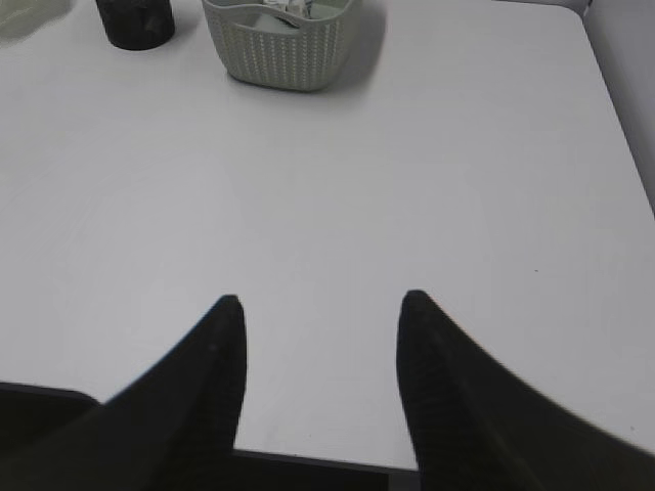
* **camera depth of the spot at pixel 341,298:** 38.2 centimeters
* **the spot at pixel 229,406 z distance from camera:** 10.3 centimeters
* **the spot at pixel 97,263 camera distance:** 39.6 centimeters
